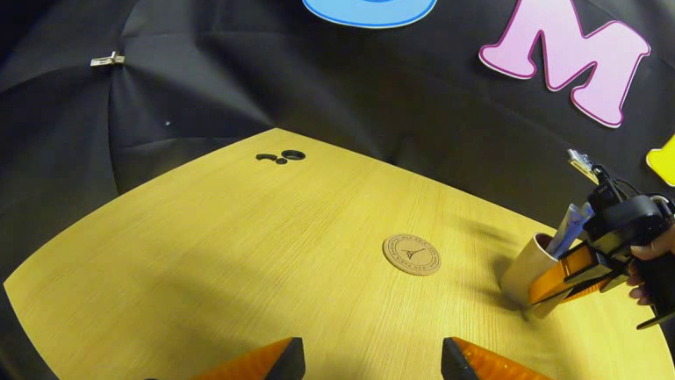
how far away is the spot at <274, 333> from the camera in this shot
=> roughly 0.235 metres
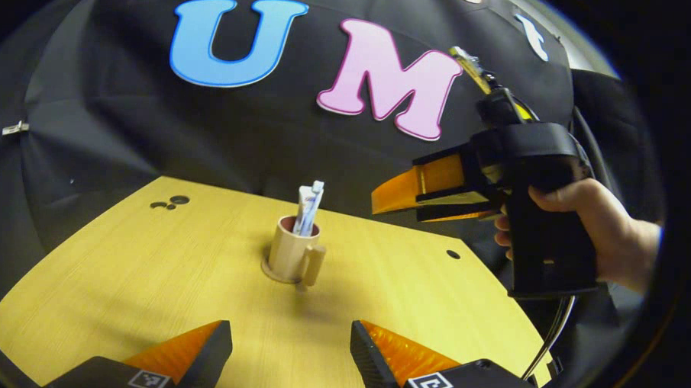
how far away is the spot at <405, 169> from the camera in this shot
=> roughly 0.687 metres
